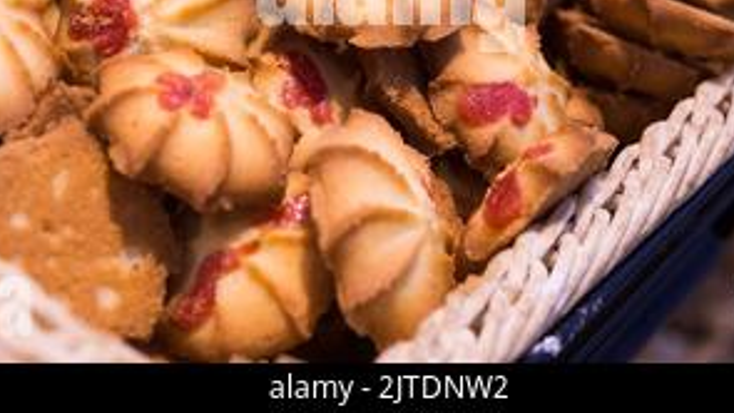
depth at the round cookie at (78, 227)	42.3 centimetres
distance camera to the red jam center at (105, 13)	44.5 centimetres
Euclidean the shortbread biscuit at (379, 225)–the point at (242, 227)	3.2 centimetres
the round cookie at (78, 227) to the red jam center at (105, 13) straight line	5.0 centimetres
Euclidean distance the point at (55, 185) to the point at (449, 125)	9.4 centimetres
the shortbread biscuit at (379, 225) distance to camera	42.1 centimetres
